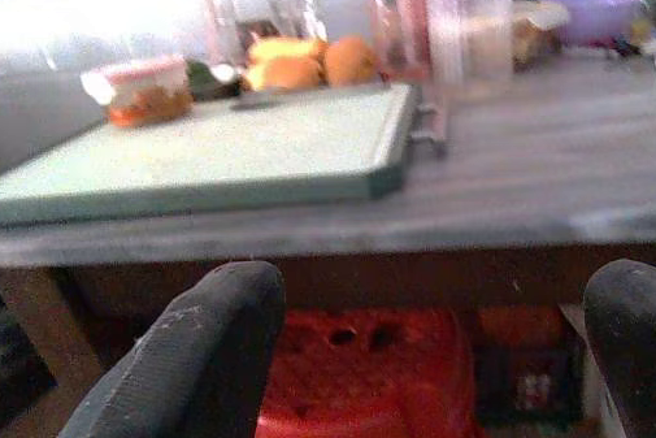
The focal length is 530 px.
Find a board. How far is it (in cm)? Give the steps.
Position in the image: (221, 150)
Edges: (7, 171), (407, 139)
Apparent size = √((407 − 7)² + (171 − 139)²) = 401 px
Actual size ≈ 36.0 cm
Depth = focal length × actual size ÷ apparent size = 530 × 36.0 ÷ 401 = 47.6 cm
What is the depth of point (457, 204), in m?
0.347
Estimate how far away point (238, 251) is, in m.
0.344
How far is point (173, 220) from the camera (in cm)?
37.6
